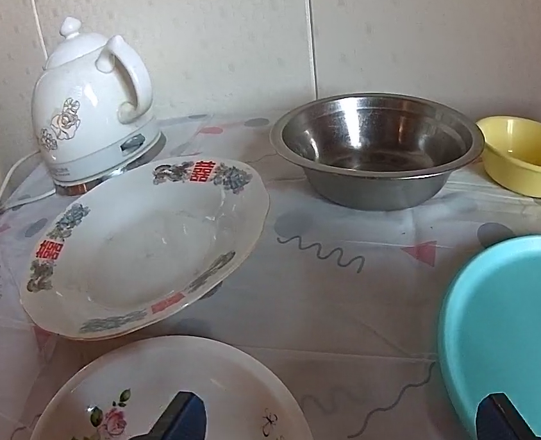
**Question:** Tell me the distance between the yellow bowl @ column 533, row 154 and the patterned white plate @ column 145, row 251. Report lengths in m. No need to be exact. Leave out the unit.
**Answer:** 0.38

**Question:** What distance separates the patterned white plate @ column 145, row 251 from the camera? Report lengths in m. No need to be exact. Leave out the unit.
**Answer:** 0.31

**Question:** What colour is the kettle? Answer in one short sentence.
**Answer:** The kettle is white.

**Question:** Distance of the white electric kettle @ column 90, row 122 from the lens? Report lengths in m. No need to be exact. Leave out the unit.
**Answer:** 0.39

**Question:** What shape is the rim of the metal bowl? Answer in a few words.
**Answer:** Round

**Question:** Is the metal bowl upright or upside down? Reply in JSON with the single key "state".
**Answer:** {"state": "upright"}

